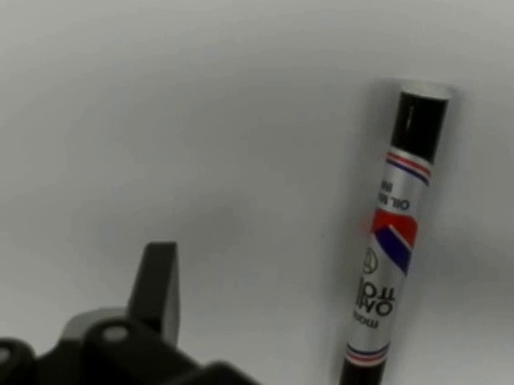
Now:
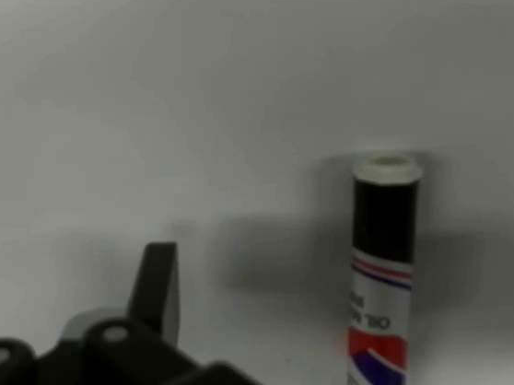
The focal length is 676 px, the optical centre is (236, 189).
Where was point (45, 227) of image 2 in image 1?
[161, 97]
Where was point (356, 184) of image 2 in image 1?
[401, 96]
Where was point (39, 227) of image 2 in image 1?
[157, 96]
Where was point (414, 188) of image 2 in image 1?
[444, 107]
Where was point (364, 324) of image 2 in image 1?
[389, 205]
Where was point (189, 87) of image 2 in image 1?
[292, 7]
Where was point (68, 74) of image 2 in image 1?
out of view
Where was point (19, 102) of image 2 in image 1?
out of view
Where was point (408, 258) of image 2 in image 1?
[431, 158]
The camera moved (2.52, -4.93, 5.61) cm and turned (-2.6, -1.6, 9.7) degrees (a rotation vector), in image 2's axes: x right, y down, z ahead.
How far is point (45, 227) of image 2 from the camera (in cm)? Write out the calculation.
Match in image 1: (161, 97)
Lens distortion: small
Without the rotation = (161, 97) rotated by (2.6, 1.6, -9.7) degrees = (162, 78)
Disparity in y = 78 − 227 = -149 px
Pixels from centre = 78 − 189 = -111 px
Depth = (focal length × move down − pixels from centre × move ahead) / disparity = (676 × (-4.93) − (-111) × 5.61) / (-149) = (-3332.68 − (-622.71)) / (-149) = -2709.97 / (-149) = 18.2 cm
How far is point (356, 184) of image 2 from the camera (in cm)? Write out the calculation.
Match in image 1: (401, 96)
Lens distortion: small
Without the rotation = (401, 96) rotated by (2.6, 1.6, -9.7) degrees = (402, 35)
Disparity in y = 35 − 184 = -149 px
Pixels from centre = 35 − 189 = -154 px
Depth = (focal length × move down − pixels from centre × move ahead) / disparity = (676 × (-4.93) − (-154) × 5.61) / (-149) = (-3332.68 − (-863.94)) / (-149) = -2468.74 / (-149) = 16.6 cm
